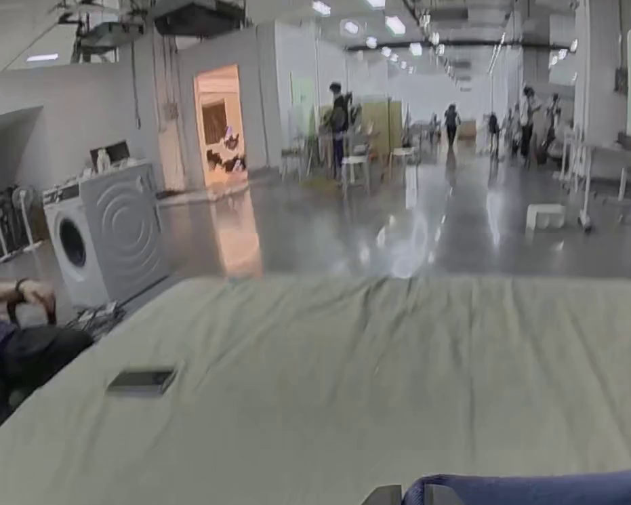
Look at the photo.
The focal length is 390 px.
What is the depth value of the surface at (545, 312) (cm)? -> Maybe 70.7 cm.
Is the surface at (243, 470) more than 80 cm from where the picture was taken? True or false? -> False.
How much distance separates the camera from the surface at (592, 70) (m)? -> Looks like 4.180 m.
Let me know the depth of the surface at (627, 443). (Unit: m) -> I'd estimate 0.345 m.
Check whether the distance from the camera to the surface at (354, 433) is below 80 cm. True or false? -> True.
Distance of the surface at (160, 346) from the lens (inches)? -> Somewhere near 32.6 in.
